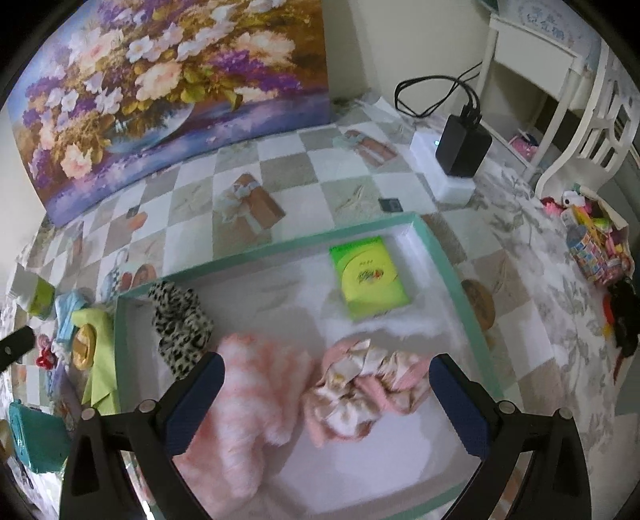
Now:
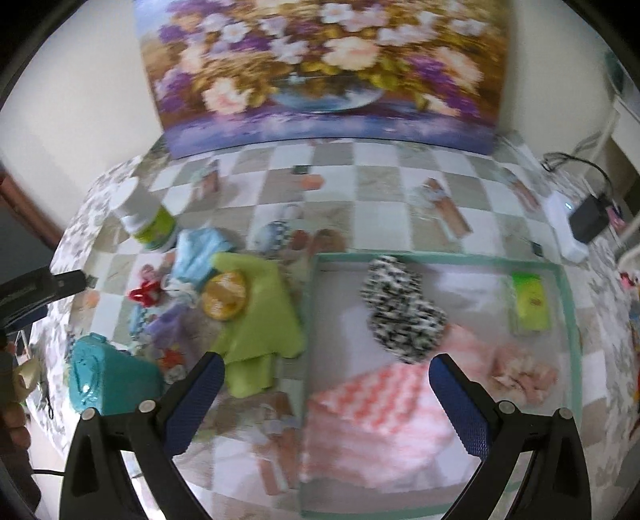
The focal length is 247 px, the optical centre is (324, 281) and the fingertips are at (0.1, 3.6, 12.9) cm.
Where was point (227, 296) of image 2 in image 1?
[82, 348]
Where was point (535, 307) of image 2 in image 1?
[370, 281]
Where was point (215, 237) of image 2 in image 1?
[74, 298]
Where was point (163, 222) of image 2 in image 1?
[42, 294]
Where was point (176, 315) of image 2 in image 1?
[60, 372]
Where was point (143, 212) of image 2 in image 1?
[26, 290]
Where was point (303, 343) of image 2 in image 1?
[115, 379]
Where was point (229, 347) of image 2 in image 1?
[91, 391]
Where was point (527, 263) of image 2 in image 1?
[353, 229]
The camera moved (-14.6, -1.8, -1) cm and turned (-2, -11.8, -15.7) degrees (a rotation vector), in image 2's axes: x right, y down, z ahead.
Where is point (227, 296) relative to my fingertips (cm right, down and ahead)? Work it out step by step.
Same point in image 1: (82, 348)
Lens distortion: too large to triangulate
Depth by eye ≈ 22.7 cm
Right of the camera ≈ -9.5 cm
Down from the camera ≈ 1.5 cm
Offset = (right, down, depth) - fingertips = (-9.5, 1.5, 22.7) - (0.1, 3.6, 12.9) = (-9.6, -2.1, 9.8) cm
Is that point where the fingertips would close? no
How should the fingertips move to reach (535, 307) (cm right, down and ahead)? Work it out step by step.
Same point in image 1: (370, 281)
Lens distortion: too large to triangulate
Depth by eye ≈ 18.3 cm
Right of the camera ≈ 21.7 cm
Down from the camera ≈ 2.6 cm
Offset = (right, down, depth) - fingertips = (21.7, 2.6, 18.3) - (0.1, 3.6, 12.9) = (21.6, -1.0, 5.4) cm
Is that point where the fingertips would close? no
